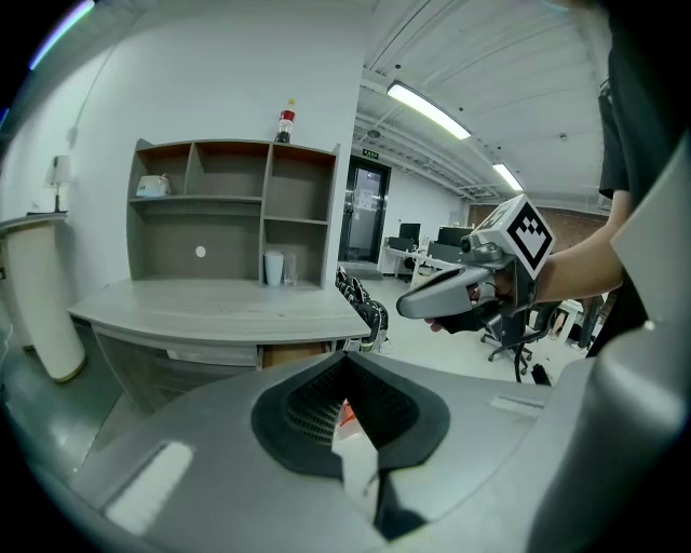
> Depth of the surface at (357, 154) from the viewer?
3.00 meters.
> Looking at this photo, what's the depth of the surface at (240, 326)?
0.36 meters.
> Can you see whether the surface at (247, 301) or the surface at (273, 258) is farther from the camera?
The surface at (273, 258).
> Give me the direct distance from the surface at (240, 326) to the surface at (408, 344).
1.56 meters.
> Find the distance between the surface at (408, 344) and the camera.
1.50 meters.
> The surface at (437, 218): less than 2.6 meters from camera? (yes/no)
No.
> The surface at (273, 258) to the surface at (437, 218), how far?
4.84 meters.
